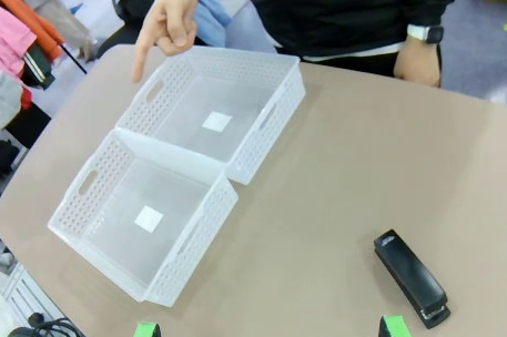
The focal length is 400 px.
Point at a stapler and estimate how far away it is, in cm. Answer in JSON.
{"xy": [413, 277], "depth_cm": 40.2}
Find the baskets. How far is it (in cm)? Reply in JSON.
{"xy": [87, 231], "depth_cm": 69.8}
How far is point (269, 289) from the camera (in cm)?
51.8
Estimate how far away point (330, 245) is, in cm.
51.4
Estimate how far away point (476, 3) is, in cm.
178.7
